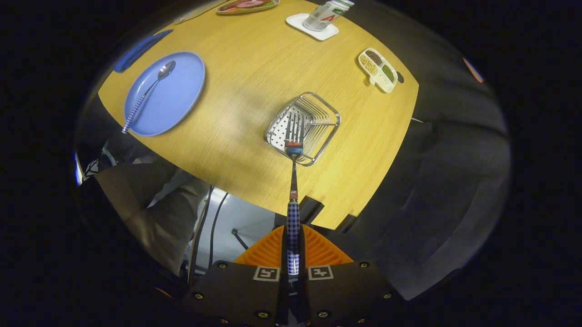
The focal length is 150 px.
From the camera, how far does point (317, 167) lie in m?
0.32

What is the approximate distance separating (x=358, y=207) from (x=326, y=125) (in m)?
0.30

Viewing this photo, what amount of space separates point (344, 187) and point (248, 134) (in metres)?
0.27

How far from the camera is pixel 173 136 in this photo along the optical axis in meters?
0.22

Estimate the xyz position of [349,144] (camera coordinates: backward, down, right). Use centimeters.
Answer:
(-32.8, -5.7, 13.0)

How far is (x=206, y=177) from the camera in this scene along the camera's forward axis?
0.26 metres

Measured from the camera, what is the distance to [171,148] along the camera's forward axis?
22.4 cm

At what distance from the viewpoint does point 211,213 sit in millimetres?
937

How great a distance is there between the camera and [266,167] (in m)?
0.29

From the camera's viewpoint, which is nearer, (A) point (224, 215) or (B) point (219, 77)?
(B) point (219, 77)

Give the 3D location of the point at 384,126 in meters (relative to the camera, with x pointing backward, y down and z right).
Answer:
(-0.344, -0.127, 0.252)

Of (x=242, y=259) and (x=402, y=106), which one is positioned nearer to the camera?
(x=242, y=259)

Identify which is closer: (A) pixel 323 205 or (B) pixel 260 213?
(A) pixel 323 205

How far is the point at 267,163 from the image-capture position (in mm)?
286

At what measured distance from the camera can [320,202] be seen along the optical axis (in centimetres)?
34.8

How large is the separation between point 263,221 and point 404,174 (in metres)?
1.03

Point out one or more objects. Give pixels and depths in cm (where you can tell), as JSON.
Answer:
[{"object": "fork", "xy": [293, 181]}, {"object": "plate", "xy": [182, 98], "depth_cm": 19.2}, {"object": "wire cutlery holder", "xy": [303, 127]}]

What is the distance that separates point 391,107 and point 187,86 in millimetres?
529
